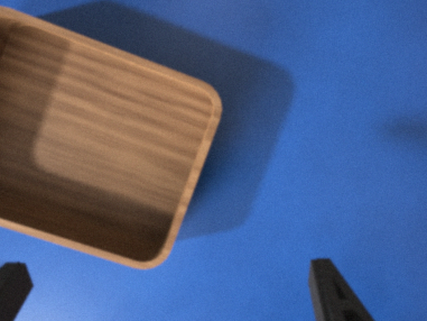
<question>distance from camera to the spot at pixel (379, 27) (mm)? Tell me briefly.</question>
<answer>The depth of the spot at pixel (379, 27) is 234 mm.</answer>
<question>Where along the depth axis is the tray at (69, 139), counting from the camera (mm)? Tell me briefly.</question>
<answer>The tray at (69, 139) appears at a camera distance of 239 mm.</answer>
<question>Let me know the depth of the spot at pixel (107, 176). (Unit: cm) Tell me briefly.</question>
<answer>The camera is separated from the spot at pixel (107, 176) by 24.3 cm.</answer>
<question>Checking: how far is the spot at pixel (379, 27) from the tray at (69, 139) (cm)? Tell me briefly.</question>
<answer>The estimated distance from the tray at (69, 139) to the spot at pixel (379, 27) is 20.6 cm.</answer>
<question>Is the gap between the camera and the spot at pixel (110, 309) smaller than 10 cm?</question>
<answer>No.</answer>
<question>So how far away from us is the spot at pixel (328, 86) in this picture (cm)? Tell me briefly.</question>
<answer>The z-distance from the camera to the spot at pixel (328, 86) is 23.9 cm.</answer>
